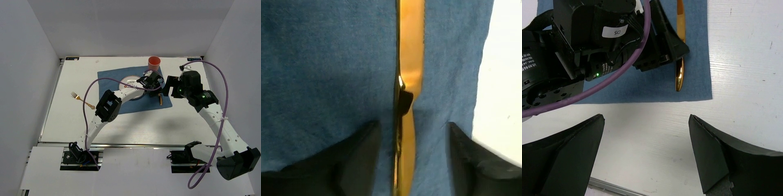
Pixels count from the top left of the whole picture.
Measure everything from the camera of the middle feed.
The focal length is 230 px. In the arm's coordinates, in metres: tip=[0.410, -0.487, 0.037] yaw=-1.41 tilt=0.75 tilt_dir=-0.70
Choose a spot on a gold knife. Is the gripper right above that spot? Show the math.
Gold knife: at (411, 44)
Spot straight below the gripper: (404, 120)
Error right in the picture ≈ 0.005 m
Error up in the picture ≈ 0.050 m
Picture right, in the arm's axes = (cos(yaw), sin(yaw)) = (cos(-1.41), sin(-1.41)) = (0.160, -0.987)
Picture up, in the arm's axes = (-sin(yaw), cos(yaw)) = (0.987, 0.160)
Move = error right × picture right + error up × picture up = 0.005 × (0.160, -0.987) + 0.050 × (0.987, 0.160) = (0.050, 0.003) m
New position = tip + move = (0.410, -0.487) + (0.050, 0.003) = (0.460, -0.484) m
Distance to move = √(0.050² + 0.003²) = 0.050 m
Lined up (within 0.02 m)? 0.050 ≥ 0.02, so no
